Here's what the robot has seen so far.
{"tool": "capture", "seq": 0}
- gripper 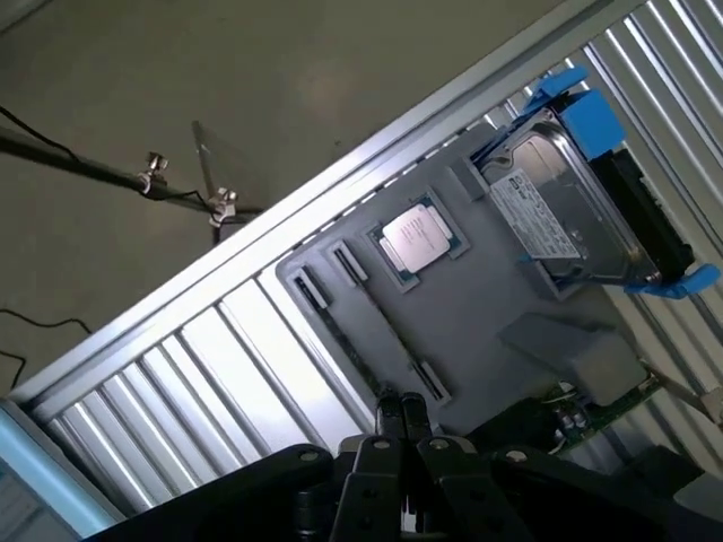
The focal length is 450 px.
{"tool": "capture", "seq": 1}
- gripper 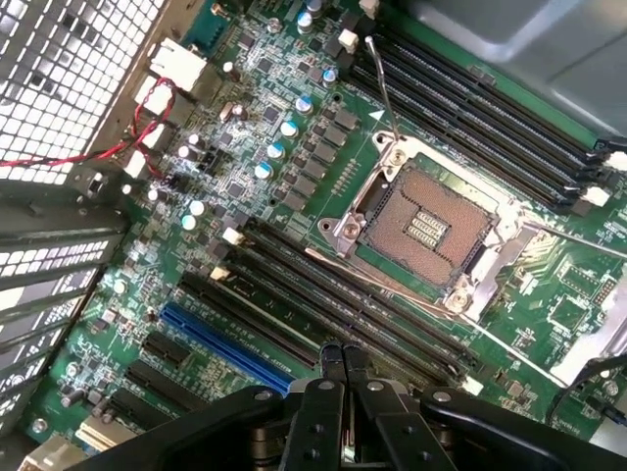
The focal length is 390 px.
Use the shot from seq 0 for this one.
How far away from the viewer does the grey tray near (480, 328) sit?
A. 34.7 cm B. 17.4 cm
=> A. 34.7 cm
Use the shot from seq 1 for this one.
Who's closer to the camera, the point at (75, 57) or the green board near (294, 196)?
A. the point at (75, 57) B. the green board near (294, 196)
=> A. the point at (75, 57)
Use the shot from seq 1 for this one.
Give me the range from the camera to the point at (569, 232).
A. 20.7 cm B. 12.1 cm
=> A. 20.7 cm
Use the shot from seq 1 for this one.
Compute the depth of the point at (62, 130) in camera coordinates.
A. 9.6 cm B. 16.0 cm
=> B. 16.0 cm
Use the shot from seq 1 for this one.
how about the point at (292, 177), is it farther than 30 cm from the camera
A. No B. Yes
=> A. No
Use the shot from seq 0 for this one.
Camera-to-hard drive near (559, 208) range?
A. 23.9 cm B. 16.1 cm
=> A. 23.9 cm
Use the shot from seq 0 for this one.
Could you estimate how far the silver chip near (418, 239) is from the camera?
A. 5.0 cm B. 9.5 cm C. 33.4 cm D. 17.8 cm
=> C. 33.4 cm
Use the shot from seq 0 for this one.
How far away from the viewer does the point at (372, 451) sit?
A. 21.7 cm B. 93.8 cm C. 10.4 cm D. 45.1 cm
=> C. 10.4 cm
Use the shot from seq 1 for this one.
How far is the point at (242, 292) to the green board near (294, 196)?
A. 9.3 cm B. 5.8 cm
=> B. 5.8 cm
